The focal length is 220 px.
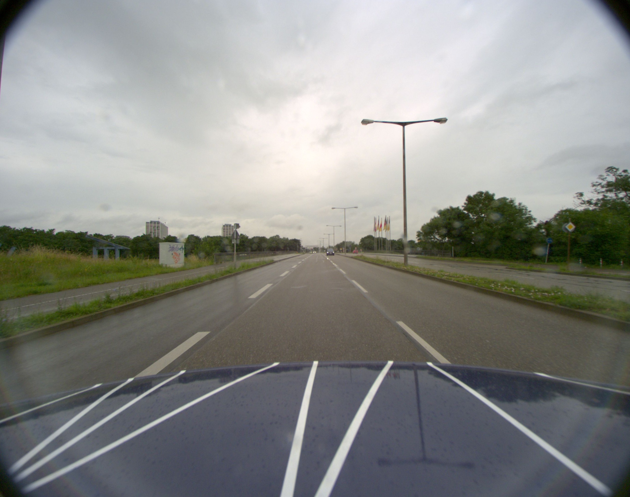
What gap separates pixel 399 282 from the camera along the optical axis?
10.4 meters

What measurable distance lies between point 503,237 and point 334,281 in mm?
28627

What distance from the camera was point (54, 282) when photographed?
9.67 meters

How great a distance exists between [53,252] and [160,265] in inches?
247

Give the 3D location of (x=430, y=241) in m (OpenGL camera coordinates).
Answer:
(23.74, 2.06, -45.79)

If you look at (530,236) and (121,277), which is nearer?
(121,277)

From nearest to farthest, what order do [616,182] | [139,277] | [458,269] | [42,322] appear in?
[42,322]
[139,277]
[458,269]
[616,182]

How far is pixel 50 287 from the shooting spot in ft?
29.9

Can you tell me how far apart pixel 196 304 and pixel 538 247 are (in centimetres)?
3676

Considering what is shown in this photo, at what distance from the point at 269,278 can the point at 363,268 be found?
800 centimetres

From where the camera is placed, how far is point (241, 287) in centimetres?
1023

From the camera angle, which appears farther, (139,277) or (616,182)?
(616,182)

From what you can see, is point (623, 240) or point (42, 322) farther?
point (623, 240)

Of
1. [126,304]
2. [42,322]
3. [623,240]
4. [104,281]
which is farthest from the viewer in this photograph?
[623,240]

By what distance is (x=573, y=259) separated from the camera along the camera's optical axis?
75.3 ft

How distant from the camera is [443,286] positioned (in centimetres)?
891

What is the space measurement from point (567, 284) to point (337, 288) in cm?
993

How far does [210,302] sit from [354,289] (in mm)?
5259

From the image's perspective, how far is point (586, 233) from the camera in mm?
21097

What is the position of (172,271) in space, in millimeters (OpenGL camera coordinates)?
(-9802, -1438, -15127)

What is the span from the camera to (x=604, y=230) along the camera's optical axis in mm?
20667

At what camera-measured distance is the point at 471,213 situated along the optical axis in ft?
103

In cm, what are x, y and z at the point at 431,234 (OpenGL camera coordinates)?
(2309, 335, -4445)
